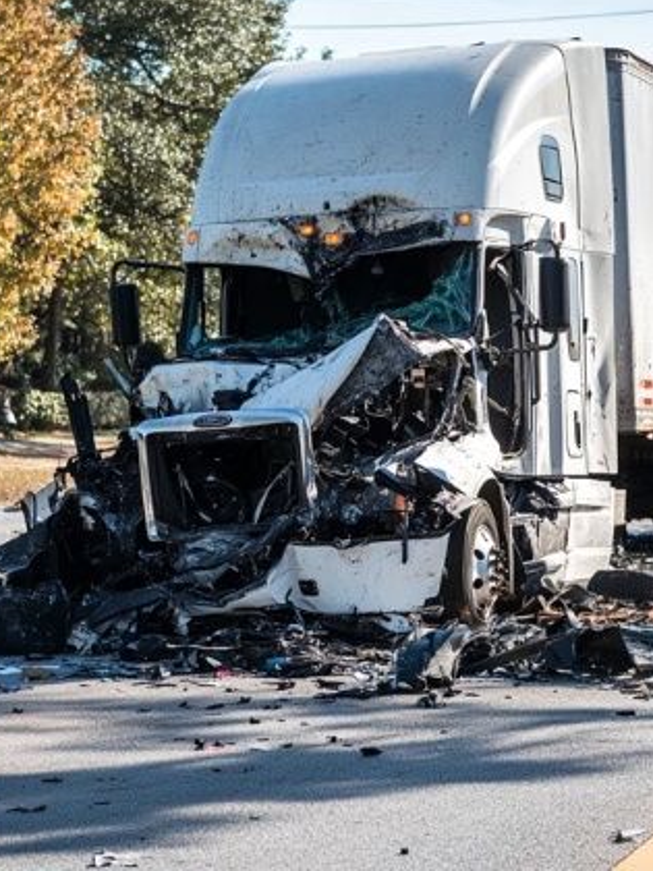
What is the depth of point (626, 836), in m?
7.117
